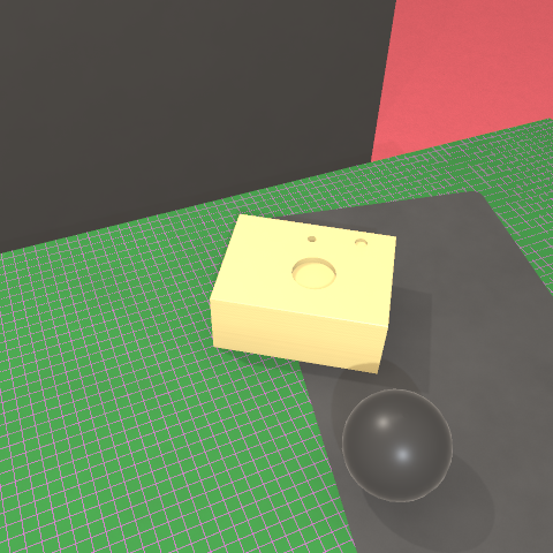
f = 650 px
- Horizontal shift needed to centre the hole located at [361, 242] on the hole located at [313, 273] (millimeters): 49
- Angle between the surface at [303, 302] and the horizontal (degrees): 0
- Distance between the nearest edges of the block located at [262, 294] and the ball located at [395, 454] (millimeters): 42
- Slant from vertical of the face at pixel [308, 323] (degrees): 0
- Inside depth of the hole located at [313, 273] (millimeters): 5
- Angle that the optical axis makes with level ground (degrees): 47
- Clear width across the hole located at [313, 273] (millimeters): 32
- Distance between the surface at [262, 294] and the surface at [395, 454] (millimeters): 145
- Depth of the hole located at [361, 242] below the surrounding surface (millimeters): 3
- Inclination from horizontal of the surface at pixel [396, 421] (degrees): 10
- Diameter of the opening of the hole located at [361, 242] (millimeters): 10
